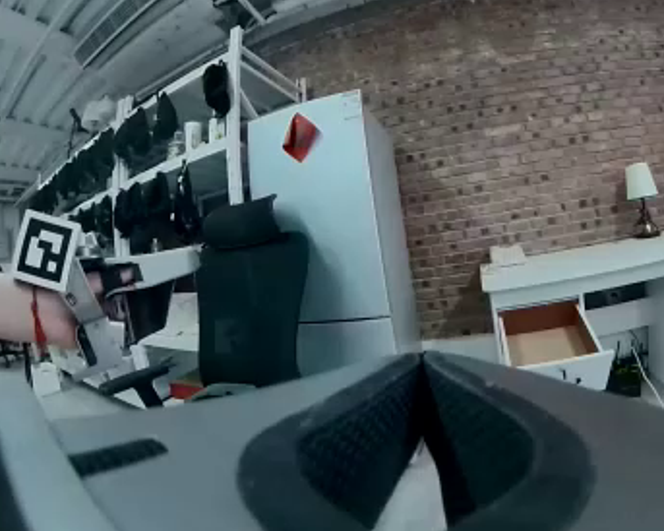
- Give me the depth of the open drawer at (550, 334). Answer in m. Leave out the unit.
= 0.86
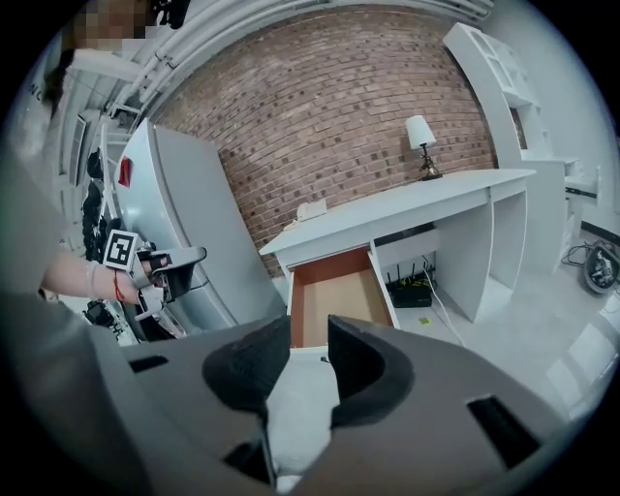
- Give me the depth of the lamp at (419, 135). Answer in m. Leave out the unit.
= 0.58
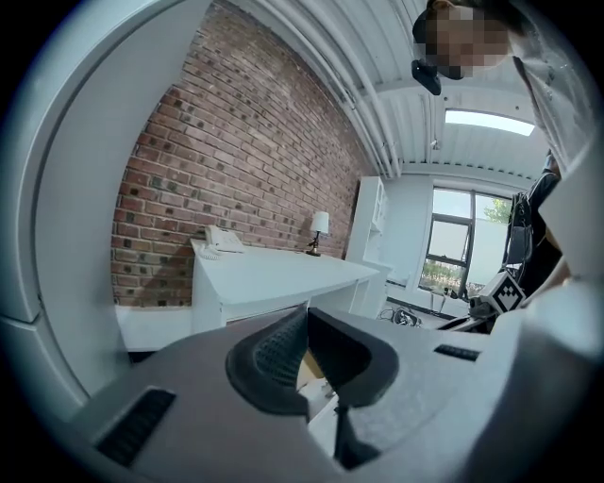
- Give me the depth of the desk at (274, 274). Answer in m. Leave out the unit.
= 0.45
